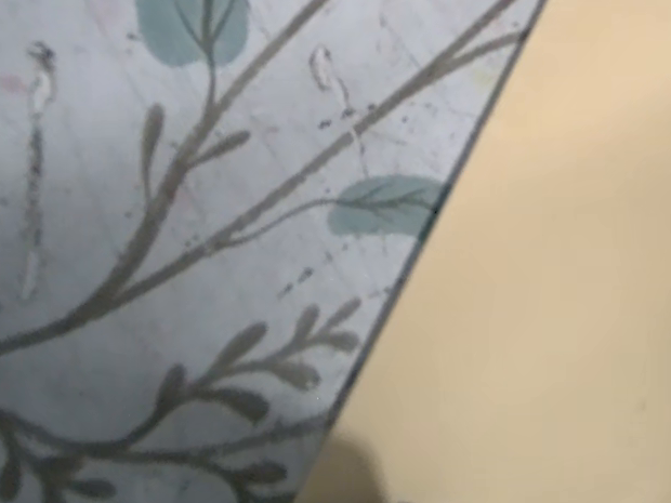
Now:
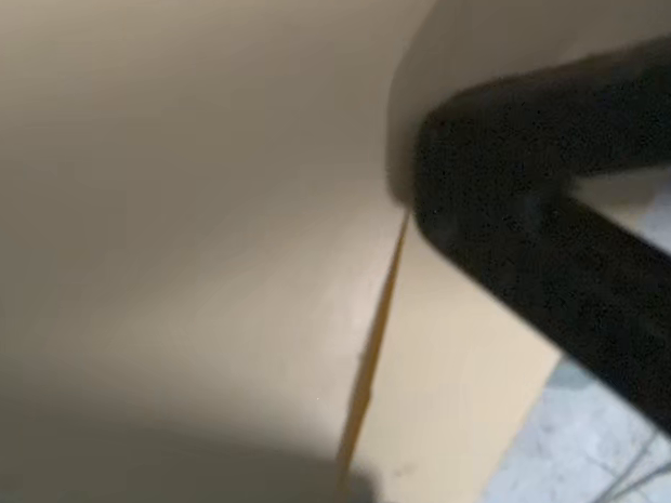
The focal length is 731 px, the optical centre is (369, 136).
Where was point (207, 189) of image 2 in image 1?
out of view
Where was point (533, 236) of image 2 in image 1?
moved
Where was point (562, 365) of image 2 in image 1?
out of view
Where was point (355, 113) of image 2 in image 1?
out of view
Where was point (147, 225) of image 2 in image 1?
out of view
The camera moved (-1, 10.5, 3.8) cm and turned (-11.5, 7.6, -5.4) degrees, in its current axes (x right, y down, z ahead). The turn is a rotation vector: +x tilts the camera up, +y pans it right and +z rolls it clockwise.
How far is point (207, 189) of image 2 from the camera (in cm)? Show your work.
Same point in image 1: out of view, so can't triangulate
Depth ~ 8.1 cm
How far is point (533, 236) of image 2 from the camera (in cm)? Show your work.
Same point in image 1: it moved, so can't triangulate
Depth ~ 7.8 cm
